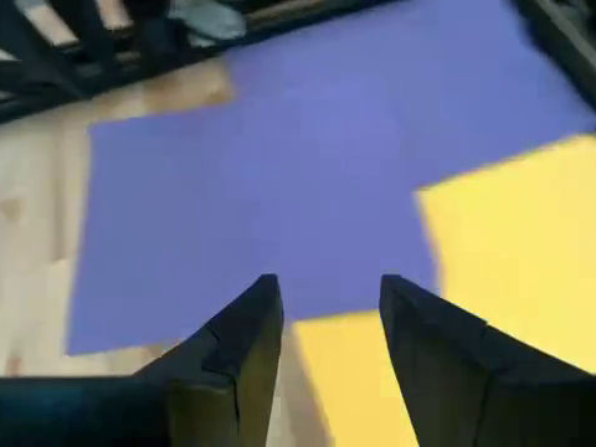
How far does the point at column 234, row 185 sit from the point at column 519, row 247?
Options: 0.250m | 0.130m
0.250m
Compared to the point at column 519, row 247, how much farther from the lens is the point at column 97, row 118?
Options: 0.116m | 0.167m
0.116m
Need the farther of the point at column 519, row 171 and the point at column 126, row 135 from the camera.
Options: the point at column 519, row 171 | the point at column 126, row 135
the point at column 126, row 135
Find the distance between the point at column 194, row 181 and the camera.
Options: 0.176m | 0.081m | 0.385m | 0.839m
0.385m
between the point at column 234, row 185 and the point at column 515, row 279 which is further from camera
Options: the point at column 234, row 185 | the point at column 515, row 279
the point at column 234, row 185
